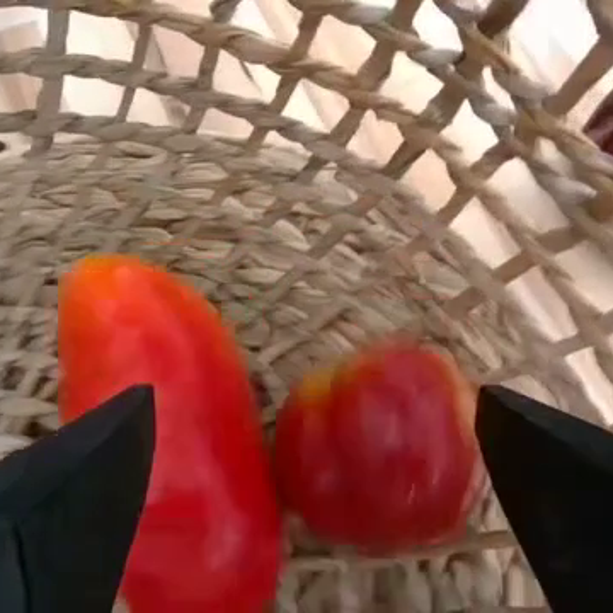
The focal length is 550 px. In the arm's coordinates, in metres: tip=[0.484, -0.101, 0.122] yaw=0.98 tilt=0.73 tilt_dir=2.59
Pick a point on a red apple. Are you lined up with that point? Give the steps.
Red apple: pixel (377, 446)
Going straight down, the gripper lands at: (314, 439)
Gap right in the image ≈ 0.017 m
Gap up in the image ≈ -0.003 m
Image right, in the arm's axes = (cos(yaw), sin(yaw)) = (cos(0.98), sin(0.98)) = (0.557, 0.830)
Image up, in the arm's axes = (-sin(yaw), cos(yaw)) = (-0.830, 0.557)
Move = gap right × image right + gap up × image up = 0.017 × (0.557, 0.830) + (-0.003) × (-0.830, 0.557) = (0.012, 0.012) m
New position = tip + move = (0.484, -0.101) + (0.012, 0.012) = (0.496, -0.089) m
Distance to move = √(0.012² + 0.012²) = 0.017 m
Lined up (within 0.02 m)? 0.017 < 0.02, so yes
